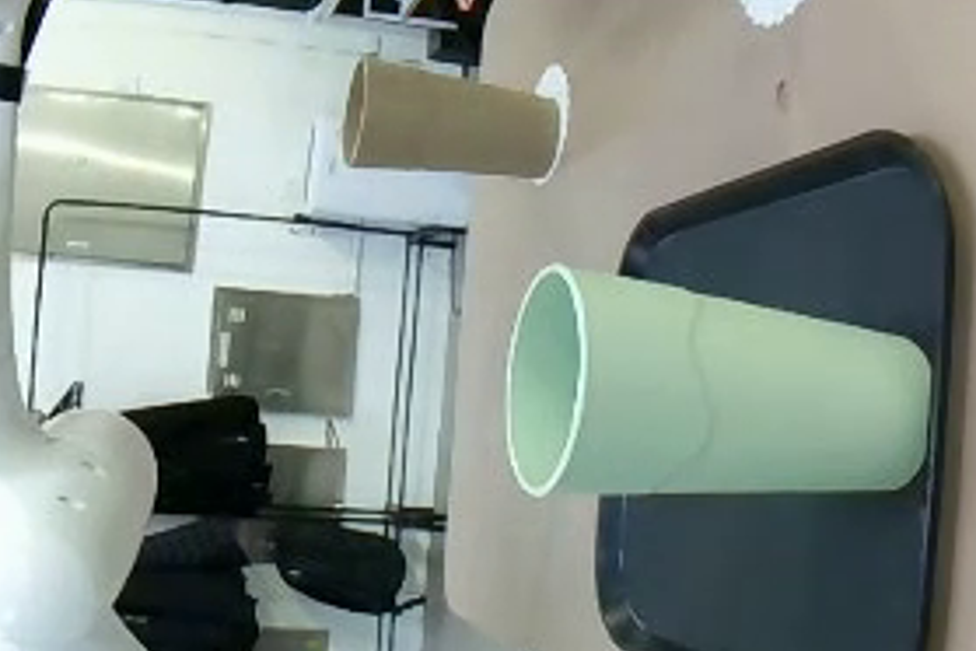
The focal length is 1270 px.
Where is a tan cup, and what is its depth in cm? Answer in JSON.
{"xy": [407, 117], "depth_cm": 90.2}
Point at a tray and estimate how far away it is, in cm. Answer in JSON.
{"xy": [788, 603], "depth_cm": 59.9}
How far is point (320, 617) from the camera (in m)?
4.338
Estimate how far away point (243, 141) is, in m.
4.203
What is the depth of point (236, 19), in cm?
417.9
